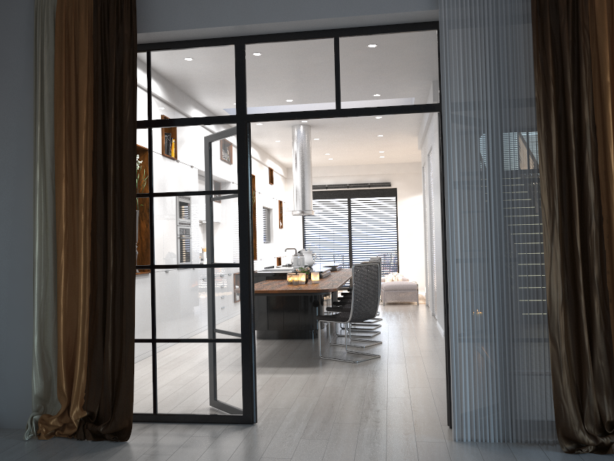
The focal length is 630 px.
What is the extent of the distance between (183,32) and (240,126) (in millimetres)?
742

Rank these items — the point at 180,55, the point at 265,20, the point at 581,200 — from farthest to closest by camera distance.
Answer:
the point at 180,55 → the point at 265,20 → the point at 581,200

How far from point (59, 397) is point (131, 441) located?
587mm

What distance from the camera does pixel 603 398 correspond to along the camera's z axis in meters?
3.69

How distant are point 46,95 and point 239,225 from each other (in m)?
1.60

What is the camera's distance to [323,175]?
55.4 ft

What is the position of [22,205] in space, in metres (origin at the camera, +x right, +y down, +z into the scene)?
(-1.99, -0.18, 4.35)

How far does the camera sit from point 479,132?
3.93 m

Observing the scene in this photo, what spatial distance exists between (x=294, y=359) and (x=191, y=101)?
3348mm

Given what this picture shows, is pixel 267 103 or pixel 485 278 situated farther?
pixel 267 103

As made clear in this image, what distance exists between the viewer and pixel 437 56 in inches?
166

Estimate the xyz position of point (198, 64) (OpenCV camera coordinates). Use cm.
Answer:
(-77, -118, 443)

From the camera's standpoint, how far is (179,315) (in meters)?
4.41

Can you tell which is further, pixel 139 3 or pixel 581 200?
pixel 139 3

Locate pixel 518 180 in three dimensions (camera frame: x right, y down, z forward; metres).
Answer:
(1.30, -0.30, 3.86)

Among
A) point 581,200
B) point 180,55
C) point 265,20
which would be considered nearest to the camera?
point 581,200

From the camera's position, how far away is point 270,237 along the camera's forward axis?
49.4 feet

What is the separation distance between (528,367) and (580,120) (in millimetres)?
1514

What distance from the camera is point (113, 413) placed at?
402 centimetres

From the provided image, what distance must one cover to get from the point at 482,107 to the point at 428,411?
219 cm

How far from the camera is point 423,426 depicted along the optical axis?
4.21m

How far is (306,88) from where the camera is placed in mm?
4324

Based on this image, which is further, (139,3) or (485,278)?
(139,3)
